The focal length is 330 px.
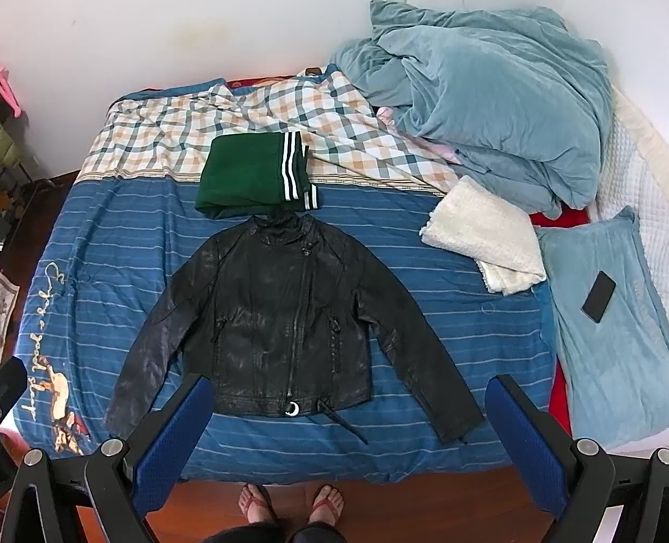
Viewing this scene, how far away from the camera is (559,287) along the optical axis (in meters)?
0.695

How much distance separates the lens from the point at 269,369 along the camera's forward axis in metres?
0.605

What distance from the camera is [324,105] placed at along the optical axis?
95.2cm

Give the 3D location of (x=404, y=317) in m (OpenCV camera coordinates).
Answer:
(0.146, 0.096, 0.669)

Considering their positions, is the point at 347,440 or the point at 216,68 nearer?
the point at 347,440

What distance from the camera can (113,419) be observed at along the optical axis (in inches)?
20.26

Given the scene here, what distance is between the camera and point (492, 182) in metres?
0.843

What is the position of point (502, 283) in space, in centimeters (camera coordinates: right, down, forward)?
(40.2, 2.8, 71.0)

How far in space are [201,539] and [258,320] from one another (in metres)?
0.832

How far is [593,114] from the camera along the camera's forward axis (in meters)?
0.644

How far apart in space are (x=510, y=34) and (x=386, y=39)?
1.398ft

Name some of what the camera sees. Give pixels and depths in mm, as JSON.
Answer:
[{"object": "folded white blanket", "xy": [484, 236], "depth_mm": 735}, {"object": "phone", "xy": [598, 298], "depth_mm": 638}]

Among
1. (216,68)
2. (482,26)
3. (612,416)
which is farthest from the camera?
(216,68)

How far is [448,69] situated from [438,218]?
395mm

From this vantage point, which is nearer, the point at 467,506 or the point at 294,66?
the point at 467,506

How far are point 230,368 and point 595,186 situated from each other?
3.361 ft

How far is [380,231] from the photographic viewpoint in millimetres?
802

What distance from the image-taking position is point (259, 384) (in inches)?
23.14
